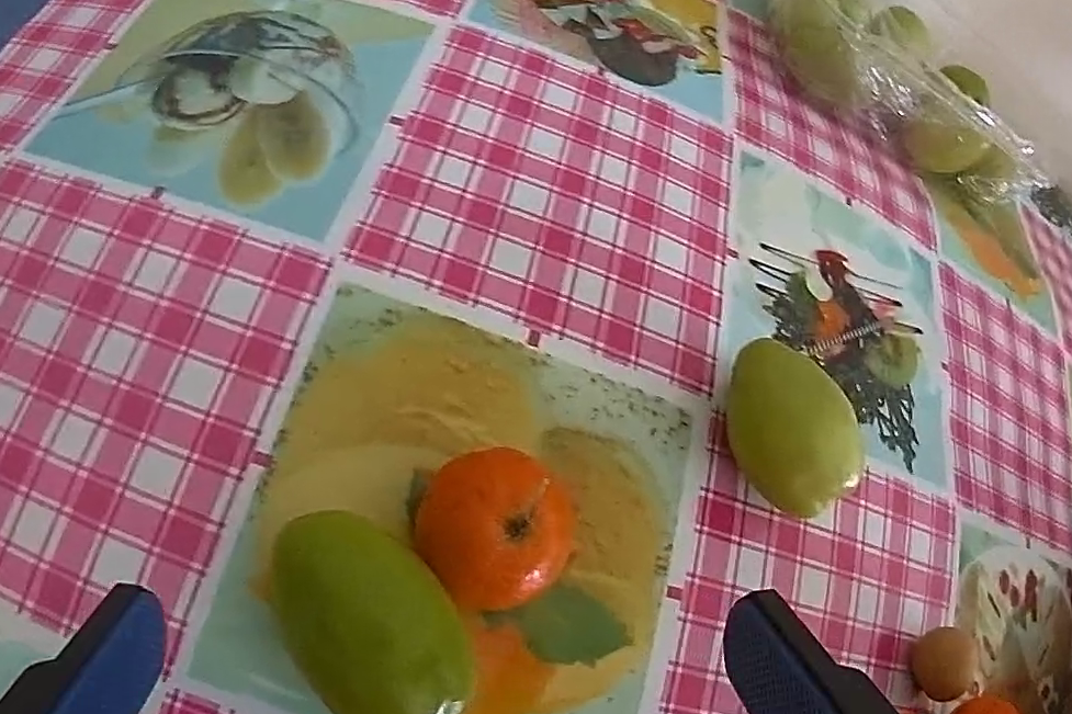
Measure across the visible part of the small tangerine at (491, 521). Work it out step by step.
Physical size ≈ 3.7 cm
Edges: (444, 462), (545, 588)
Apparent size = sqrt((545 - 444)^2 + (588 - 462)^2) = 161 px
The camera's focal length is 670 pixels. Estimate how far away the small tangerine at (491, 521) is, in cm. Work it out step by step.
Distance from the camera = focal length * physical size / apparent size = 670 * 3.7 / 161 = 15.4 cm
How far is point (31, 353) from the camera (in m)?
0.165
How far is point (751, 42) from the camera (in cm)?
29.1
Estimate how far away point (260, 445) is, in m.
0.169
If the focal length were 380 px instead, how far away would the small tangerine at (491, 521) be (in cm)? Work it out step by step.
Distance from the camera = focal length * physical size / apparent size = 380 * 3.7 / 161 = 8.7 cm
